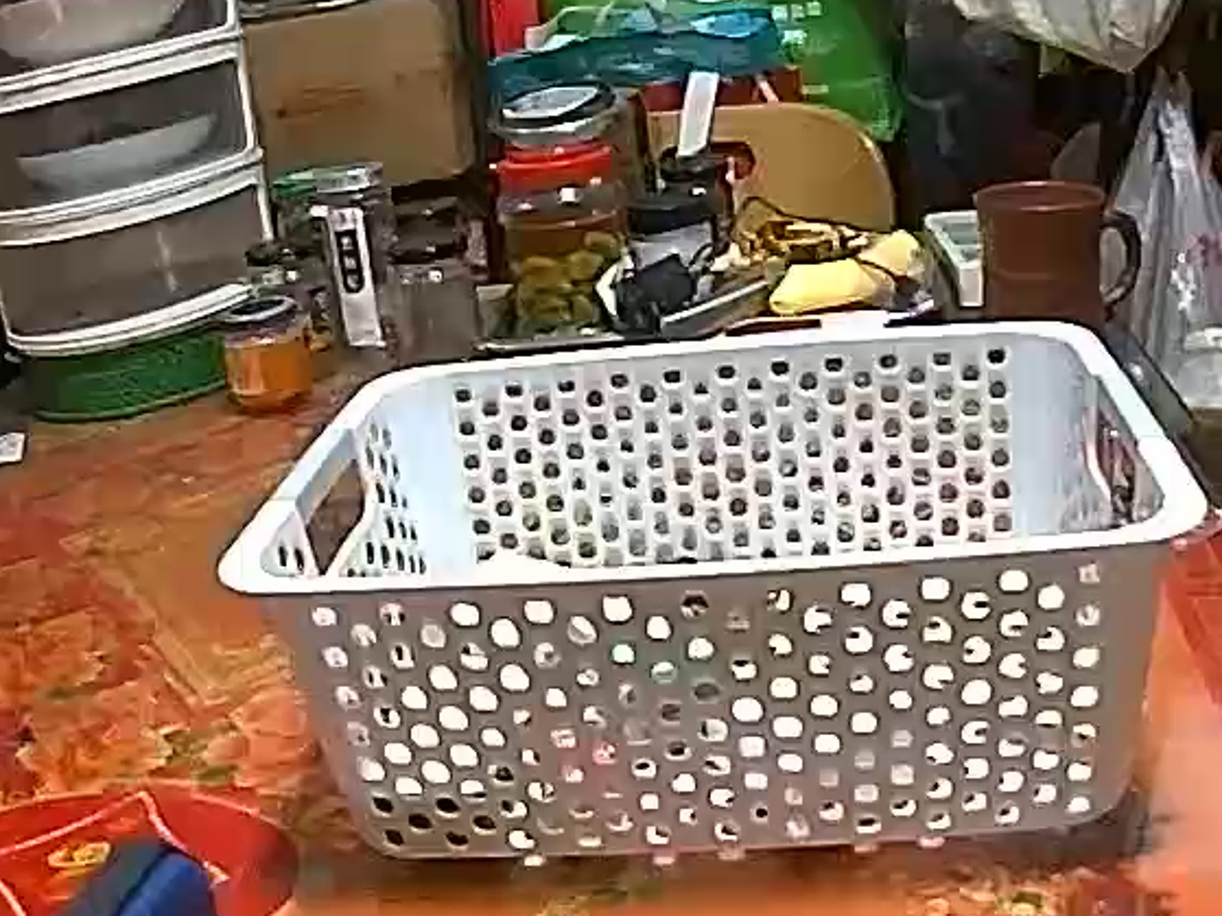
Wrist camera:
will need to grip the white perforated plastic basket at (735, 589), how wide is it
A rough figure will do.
Approximately 27 cm
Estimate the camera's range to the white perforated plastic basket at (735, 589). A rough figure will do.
Approximately 39 cm
